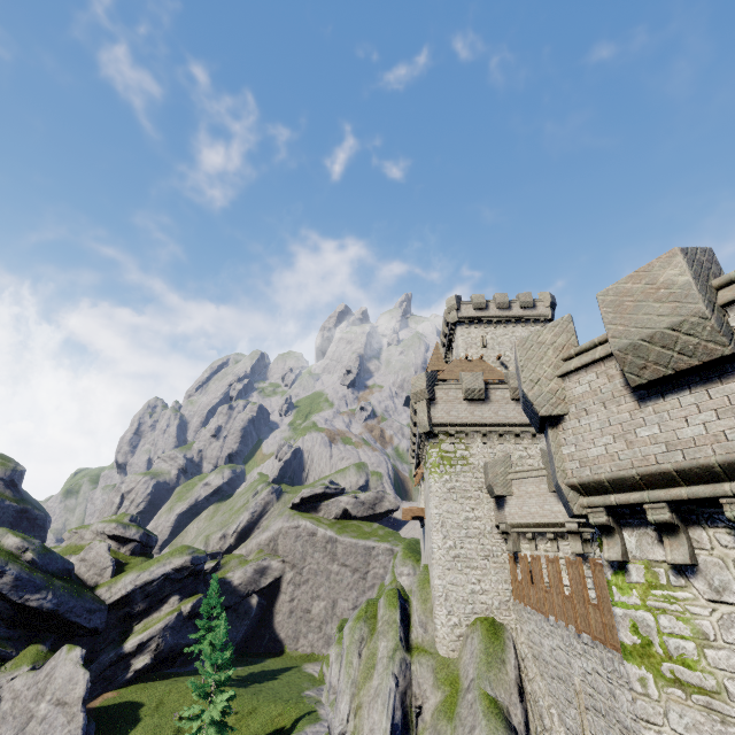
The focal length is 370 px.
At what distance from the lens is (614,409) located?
643 centimetres

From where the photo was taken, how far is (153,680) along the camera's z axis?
135 feet

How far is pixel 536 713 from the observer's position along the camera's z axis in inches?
588

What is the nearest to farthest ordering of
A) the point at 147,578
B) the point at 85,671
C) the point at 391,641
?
1. the point at 391,641
2. the point at 85,671
3. the point at 147,578

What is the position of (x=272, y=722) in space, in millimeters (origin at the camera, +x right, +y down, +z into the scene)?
(-8903, 33398, 34531)

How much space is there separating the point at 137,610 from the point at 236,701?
15720 mm

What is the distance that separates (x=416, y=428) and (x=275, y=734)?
101 feet

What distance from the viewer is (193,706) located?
2948cm

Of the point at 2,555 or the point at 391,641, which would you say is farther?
the point at 2,555

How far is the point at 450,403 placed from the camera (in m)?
24.0

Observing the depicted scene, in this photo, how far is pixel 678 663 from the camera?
5.33 metres

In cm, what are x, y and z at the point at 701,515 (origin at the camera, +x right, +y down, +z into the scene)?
(494, 219, 544)

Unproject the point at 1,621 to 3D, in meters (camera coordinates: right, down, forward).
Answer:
(-35.68, 24.81, 35.84)

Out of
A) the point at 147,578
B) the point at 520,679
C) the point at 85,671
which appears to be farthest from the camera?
the point at 147,578

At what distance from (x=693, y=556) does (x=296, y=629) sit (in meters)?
61.6

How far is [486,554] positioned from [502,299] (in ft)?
92.9

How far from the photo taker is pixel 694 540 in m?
5.45

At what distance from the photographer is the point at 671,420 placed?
221 inches

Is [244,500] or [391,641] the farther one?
[244,500]

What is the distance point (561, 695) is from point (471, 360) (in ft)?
92.7

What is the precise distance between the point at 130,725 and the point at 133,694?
3991 mm

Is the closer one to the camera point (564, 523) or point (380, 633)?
point (564, 523)

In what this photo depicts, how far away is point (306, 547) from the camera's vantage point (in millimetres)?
57562
